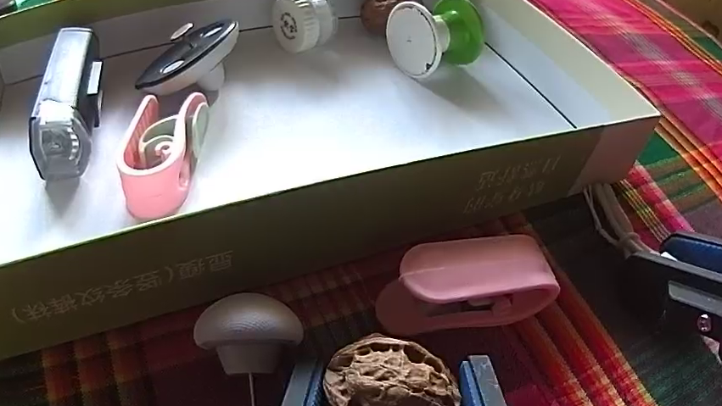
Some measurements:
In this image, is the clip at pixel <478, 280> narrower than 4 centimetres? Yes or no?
yes
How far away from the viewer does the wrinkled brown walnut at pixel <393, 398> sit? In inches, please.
The camera is 4 inches from the wrinkled brown walnut at pixel <393, 398>.
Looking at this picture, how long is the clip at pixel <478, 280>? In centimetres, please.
It comes to about 5 centimetres.
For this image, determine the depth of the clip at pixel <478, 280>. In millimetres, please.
Roughly 130 millimetres from the viewpoint.
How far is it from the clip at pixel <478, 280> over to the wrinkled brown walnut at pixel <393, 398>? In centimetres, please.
roughly 4 centimetres
